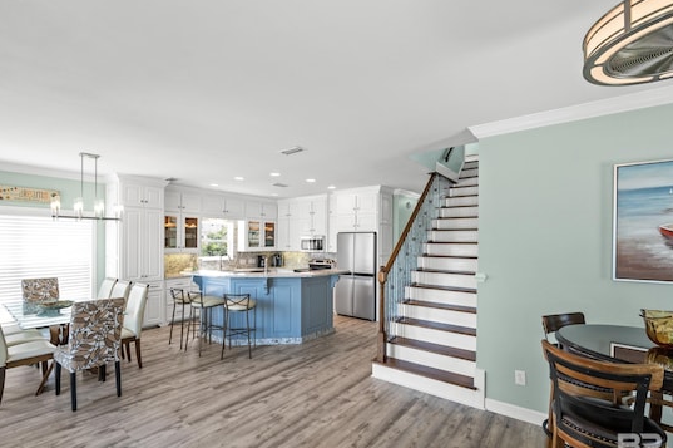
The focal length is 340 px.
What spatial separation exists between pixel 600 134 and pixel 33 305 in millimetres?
5854

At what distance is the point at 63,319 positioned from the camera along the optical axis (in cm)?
326

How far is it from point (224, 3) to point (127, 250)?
16.6ft

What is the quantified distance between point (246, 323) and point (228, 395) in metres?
1.81

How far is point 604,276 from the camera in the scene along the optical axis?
8.91 ft

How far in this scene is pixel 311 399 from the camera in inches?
127

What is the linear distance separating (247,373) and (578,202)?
3.69 m

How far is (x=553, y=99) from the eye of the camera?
2.67 metres

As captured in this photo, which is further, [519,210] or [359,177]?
[359,177]

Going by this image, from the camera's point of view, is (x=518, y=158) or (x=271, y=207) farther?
(x=271, y=207)

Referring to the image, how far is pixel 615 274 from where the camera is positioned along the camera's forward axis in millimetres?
2650

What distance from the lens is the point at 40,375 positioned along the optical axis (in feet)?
11.9

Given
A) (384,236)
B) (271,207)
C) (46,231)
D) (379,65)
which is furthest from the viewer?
(271,207)

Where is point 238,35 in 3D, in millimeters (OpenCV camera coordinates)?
(-520, -987, 1778)

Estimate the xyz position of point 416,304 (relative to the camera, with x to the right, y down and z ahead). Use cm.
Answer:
(97, 99, 420)

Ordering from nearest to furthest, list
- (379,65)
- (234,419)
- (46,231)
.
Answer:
(379,65) < (234,419) < (46,231)

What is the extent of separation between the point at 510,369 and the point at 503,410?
38cm

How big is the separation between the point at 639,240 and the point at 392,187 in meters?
4.52

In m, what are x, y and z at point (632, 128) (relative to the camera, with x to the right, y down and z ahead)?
(2.20, -0.71, 2.67)

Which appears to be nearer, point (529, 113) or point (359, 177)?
point (529, 113)

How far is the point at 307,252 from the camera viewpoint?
8.06 metres

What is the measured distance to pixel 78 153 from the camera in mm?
4004

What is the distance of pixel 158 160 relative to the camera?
4.36m
